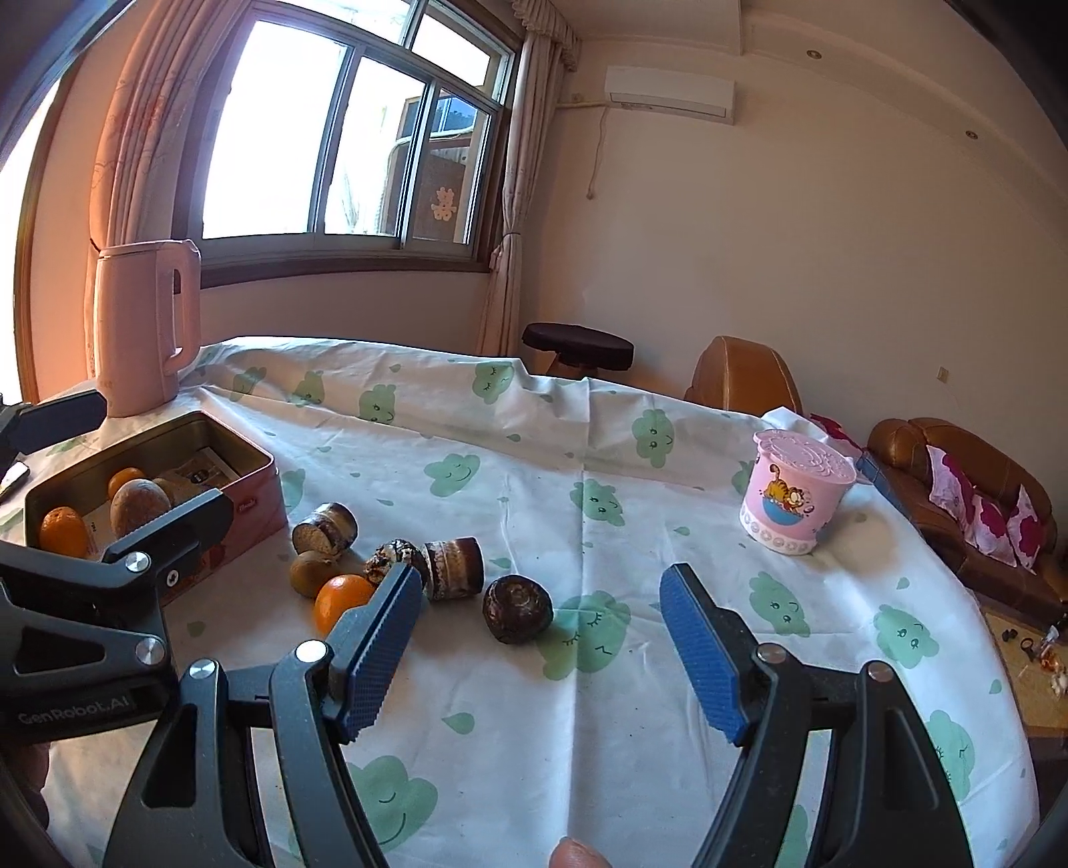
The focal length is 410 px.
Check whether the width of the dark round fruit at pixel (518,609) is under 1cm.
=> No.
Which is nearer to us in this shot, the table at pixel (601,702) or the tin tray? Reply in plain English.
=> For the table versus the tin tray, closer to the camera is the table.
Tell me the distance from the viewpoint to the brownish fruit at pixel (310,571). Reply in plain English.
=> The image puts the brownish fruit at pixel (310,571) at a depth of 18.9cm.
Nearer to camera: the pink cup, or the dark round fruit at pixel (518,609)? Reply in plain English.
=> Looking at the pink cup and the dark round fruit at pixel (518,609), the camera sits closer to the dark round fruit.
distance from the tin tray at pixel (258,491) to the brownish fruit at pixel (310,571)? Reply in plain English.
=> distance from the tin tray to the brownish fruit at pixel (310,571) is roughly 7.1cm
